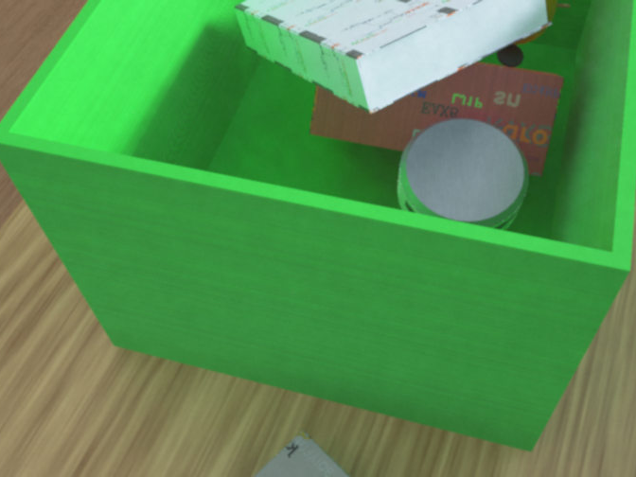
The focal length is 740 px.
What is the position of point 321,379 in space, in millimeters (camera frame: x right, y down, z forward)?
(2, 92, 483)

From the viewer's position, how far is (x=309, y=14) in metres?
0.487

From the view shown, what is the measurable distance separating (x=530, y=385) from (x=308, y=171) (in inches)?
11.22

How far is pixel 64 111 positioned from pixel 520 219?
35.0cm

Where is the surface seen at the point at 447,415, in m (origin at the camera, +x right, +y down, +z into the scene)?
(0.082, 0.112, 0.471)

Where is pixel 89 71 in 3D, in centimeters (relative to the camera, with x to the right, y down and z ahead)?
(-13.0, -9.5, 42.2)

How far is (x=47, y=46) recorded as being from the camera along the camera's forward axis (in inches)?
67.77

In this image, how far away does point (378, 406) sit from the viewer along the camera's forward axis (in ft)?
1.613

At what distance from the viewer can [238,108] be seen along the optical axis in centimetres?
66.9

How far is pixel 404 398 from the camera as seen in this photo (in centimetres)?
46.9

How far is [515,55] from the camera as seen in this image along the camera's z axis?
58.9 centimetres

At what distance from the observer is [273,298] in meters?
0.410

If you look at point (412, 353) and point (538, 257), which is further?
point (412, 353)

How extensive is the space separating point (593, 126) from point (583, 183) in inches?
1.46

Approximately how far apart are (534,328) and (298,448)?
0.171 metres

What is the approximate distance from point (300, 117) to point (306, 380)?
0.262 m

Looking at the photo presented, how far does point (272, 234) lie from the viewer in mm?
356

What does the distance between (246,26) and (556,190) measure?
0.276 meters

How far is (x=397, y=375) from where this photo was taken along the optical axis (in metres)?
0.444
